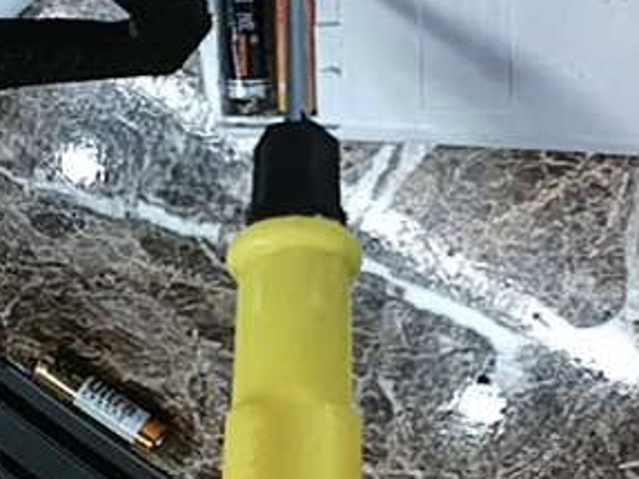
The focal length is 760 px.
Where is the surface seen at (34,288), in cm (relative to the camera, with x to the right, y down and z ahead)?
(-8.5, 1.5, 21.6)

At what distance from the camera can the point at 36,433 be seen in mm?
236

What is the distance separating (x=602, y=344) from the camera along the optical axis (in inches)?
6.77

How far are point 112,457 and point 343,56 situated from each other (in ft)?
0.493

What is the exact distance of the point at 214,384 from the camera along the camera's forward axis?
0.208 meters

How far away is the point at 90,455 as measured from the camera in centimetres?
23.3

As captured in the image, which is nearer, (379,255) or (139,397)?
(379,255)

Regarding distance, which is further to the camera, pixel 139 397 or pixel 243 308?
pixel 139 397

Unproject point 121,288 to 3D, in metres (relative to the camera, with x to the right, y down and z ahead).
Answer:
(-0.055, 0.014, 0.206)

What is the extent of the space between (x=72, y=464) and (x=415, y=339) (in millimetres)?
126

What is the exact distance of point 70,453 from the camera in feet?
0.775

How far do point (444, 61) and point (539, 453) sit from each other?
0.341 feet

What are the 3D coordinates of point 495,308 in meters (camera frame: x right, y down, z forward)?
(0.042, 0.016, 0.177)

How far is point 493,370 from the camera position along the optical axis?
0.598 ft

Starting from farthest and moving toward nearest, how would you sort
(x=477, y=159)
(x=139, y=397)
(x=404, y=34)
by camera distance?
1. (x=139, y=397)
2. (x=477, y=159)
3. (x=404, y=34)

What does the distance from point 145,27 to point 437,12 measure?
55 millimetres

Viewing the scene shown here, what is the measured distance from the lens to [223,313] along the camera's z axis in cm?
19.9

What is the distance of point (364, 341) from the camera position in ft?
0.623

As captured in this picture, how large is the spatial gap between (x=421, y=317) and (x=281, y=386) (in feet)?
0.324

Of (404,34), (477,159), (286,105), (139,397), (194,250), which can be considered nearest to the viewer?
(286,105)

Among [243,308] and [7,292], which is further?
[7,292]

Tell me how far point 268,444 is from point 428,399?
0.365ft

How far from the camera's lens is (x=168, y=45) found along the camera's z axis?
13.6 cm
